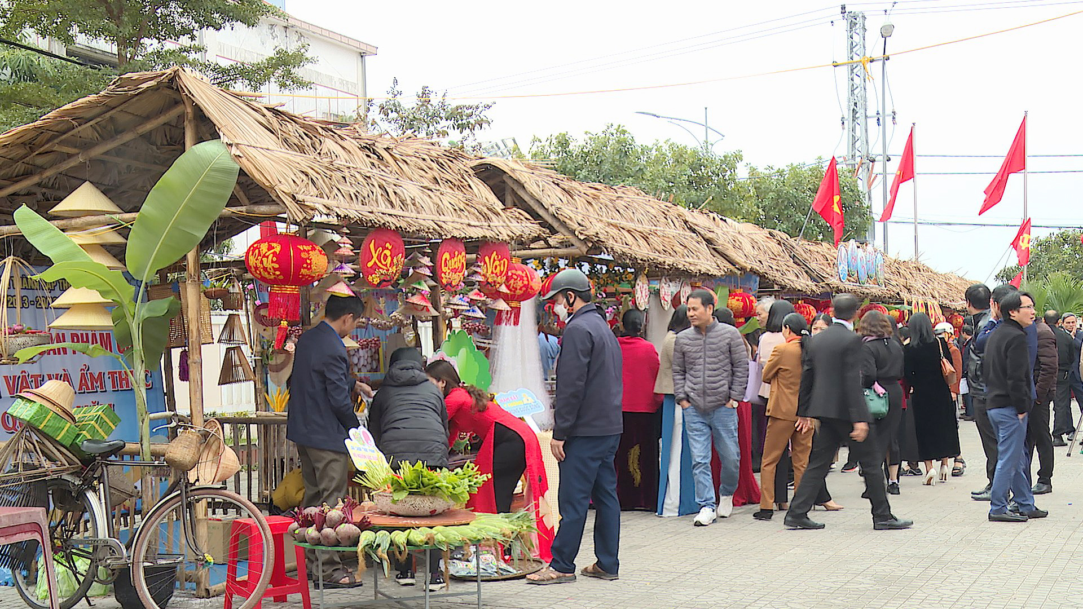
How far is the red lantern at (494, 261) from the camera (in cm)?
852.3
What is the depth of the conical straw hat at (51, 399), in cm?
588.7
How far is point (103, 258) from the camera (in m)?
6.69
